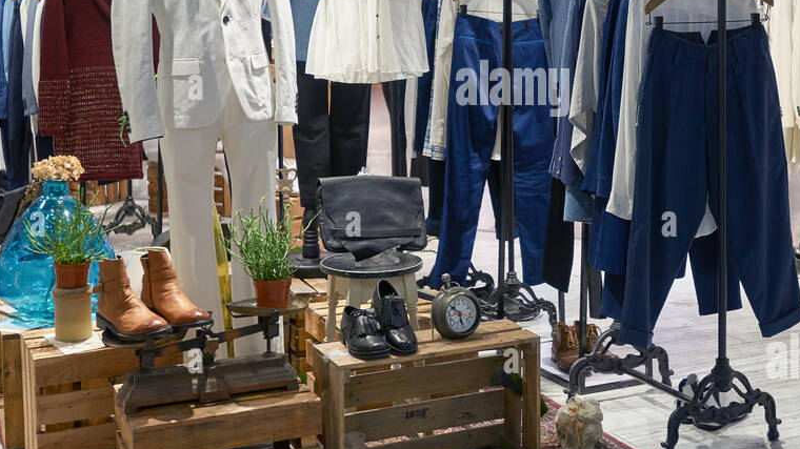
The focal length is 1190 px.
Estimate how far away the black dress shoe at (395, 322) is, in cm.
351.4
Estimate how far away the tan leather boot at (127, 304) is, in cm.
330.7
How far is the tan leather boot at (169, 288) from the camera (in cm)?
342.2
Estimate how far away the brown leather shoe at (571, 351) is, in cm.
464.1
